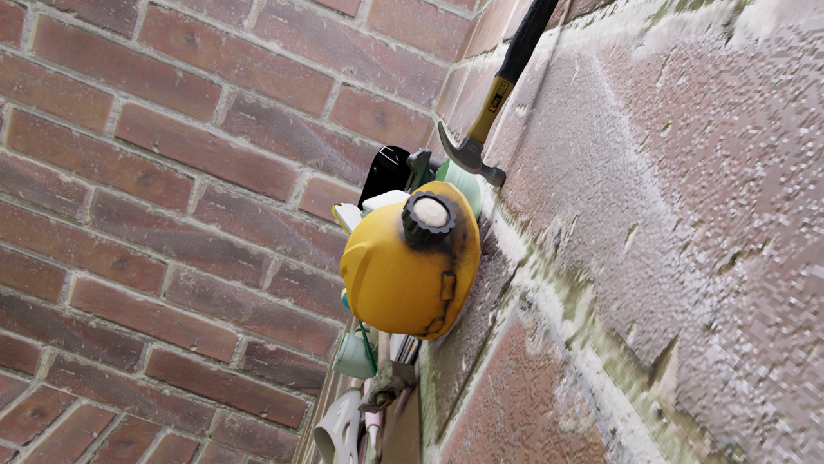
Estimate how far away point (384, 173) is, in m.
1.228
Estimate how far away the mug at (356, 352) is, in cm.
124.2
